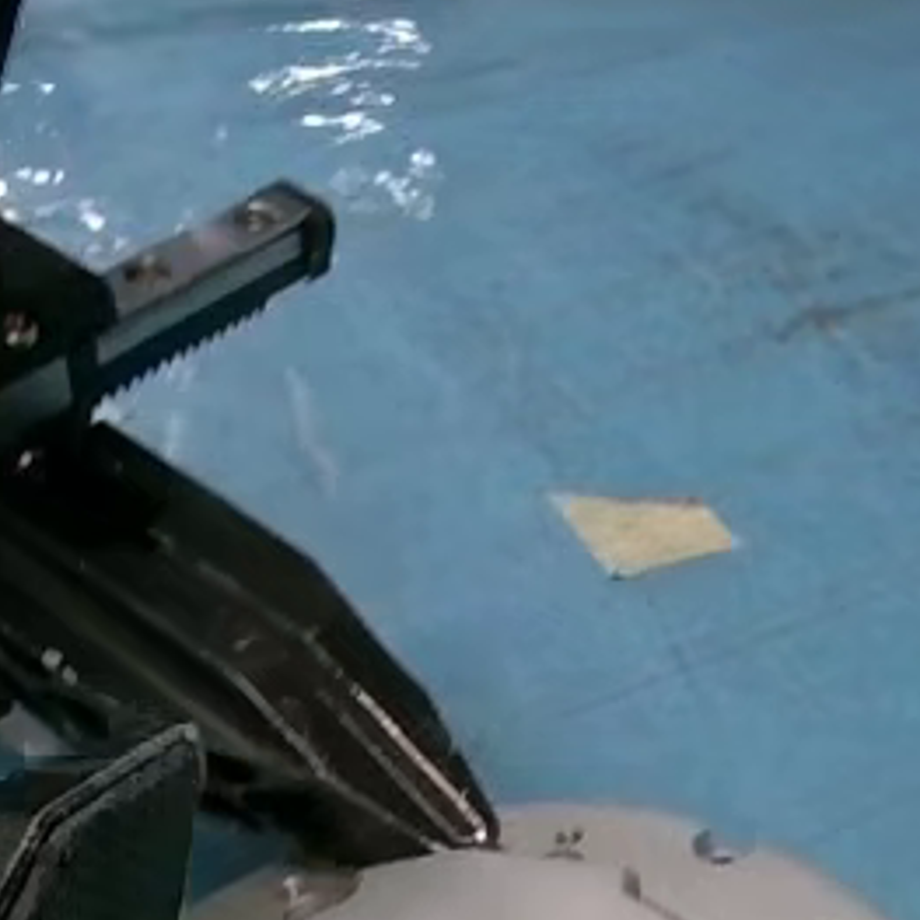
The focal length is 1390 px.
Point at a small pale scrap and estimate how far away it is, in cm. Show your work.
Pixel: (641, 536)
Edges: (580, 534), (737, 543)
Span in the image = √((737 − 580)² + (543 − 534)²) = 157 px
Real span ≈ 2.8 cm
Distance = focal length × real span ÷ span in the image = 1390 × 2.8 ÷ 157 = 24.8 cm
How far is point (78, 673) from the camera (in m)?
0.148
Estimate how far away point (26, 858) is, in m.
0.076
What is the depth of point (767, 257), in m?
0.337
